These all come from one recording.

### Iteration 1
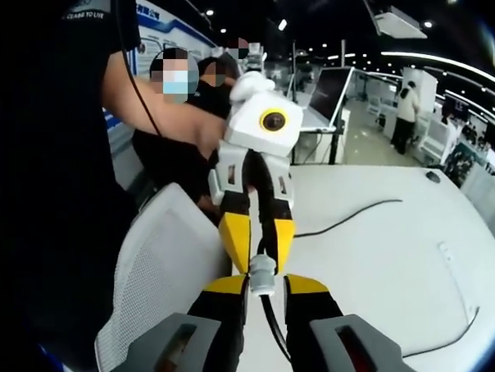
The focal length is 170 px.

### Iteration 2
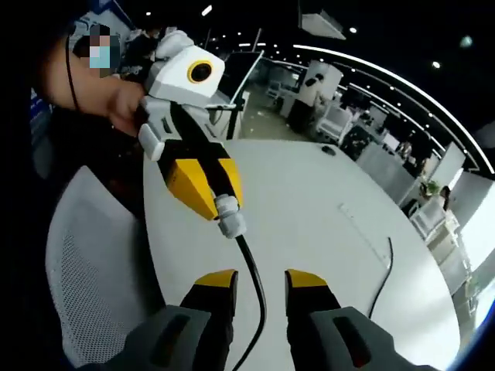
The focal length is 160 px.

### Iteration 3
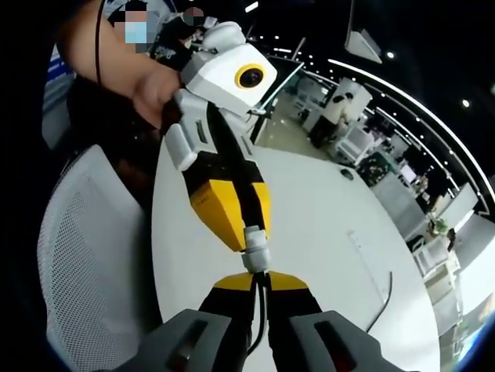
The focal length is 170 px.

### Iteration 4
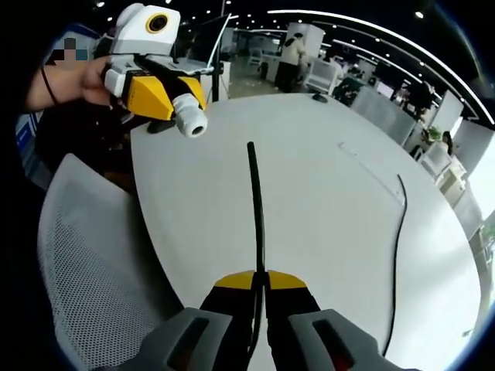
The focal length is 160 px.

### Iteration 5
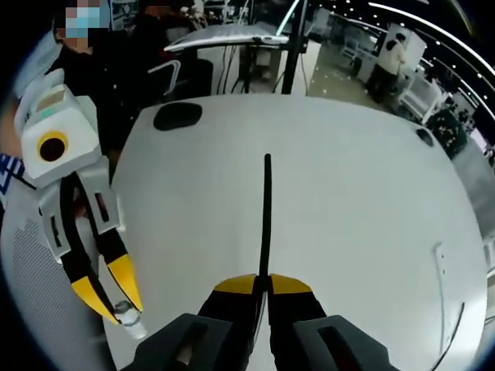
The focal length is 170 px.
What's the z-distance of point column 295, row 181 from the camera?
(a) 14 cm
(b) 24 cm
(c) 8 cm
b
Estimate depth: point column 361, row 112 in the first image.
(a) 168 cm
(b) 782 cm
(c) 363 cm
c
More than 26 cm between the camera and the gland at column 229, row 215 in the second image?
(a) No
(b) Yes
a
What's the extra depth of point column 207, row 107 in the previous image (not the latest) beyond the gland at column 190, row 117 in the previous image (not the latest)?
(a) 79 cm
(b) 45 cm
b
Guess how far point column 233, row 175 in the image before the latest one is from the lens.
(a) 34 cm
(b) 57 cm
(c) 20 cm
a
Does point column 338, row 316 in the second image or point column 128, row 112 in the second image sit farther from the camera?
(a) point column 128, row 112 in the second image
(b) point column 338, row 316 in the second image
a
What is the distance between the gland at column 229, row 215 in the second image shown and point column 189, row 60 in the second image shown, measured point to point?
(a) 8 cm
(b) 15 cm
b
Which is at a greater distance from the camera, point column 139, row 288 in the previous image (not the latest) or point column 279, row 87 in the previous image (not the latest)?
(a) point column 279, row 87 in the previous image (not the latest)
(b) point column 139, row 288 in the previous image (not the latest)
a
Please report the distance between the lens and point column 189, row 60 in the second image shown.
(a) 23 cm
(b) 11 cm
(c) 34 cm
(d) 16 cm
b
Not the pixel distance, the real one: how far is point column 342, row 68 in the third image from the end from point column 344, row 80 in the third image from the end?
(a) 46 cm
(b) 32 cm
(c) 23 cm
a
